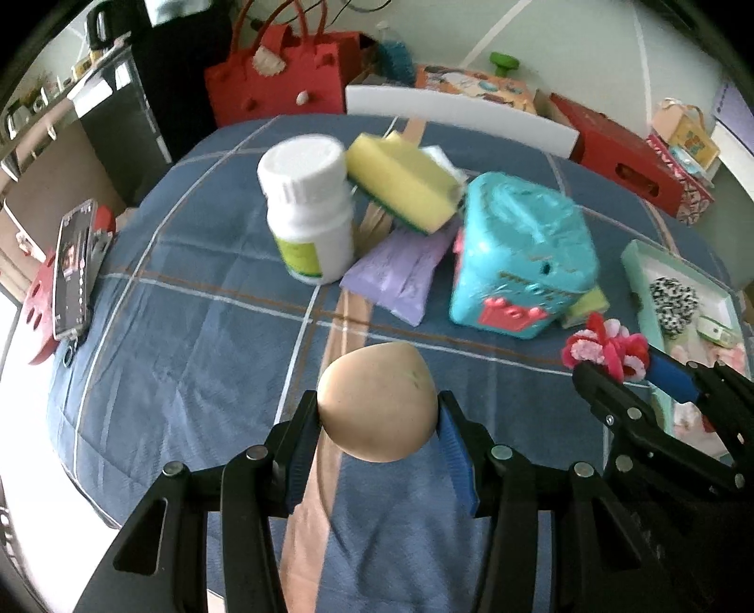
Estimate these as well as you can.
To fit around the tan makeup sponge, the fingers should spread 0.045 m.
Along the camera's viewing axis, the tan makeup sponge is 0.103 m out.
